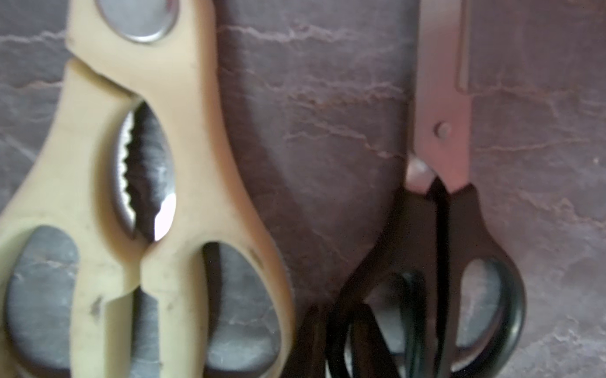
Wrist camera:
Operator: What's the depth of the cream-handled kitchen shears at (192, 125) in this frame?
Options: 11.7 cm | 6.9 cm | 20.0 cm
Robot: 6.9 cm
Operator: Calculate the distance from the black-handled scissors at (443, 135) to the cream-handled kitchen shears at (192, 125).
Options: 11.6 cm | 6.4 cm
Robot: 6.4 cm
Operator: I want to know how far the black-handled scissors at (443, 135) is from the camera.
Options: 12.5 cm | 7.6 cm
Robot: 7.6 cm
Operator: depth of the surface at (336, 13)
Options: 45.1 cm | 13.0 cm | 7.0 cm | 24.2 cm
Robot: 7.0 cm
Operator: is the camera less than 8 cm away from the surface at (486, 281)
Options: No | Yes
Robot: No
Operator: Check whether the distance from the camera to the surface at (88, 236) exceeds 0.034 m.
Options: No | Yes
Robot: Yes
